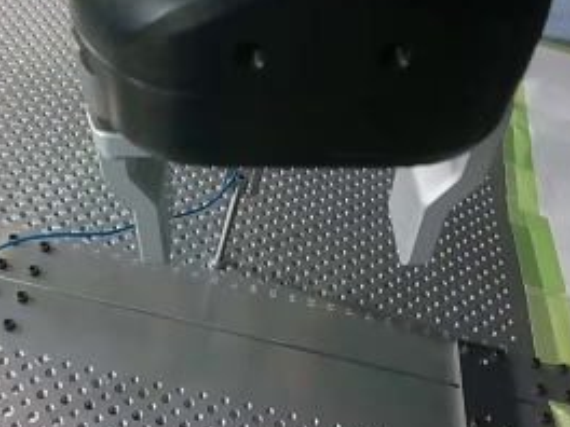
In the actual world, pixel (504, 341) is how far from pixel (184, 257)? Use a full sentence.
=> The distance separating pixel (504, 341) and pixel (184, 257) is roughly 33.5 centimetres.
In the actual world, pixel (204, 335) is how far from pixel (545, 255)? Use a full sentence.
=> The distance separating pixel (204, 335) and pixel (545, 255) is roughly 42.3 centimetres.
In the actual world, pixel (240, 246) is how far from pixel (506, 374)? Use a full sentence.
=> The distance separating pixel (240, 246) and pixel (506, 374) is roughly 28.8 centimetres.
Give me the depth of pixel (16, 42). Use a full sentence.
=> Pixel (16, 42) lies at roughly 81.3 centimetres from the camera.
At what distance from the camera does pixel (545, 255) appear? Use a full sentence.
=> Measured from the camera, pixel (545, 255) is 78.7 centimetres away.
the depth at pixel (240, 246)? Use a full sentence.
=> From the viewpoint of this photo, pixel (240, 246) is 68.1 centimetres away.
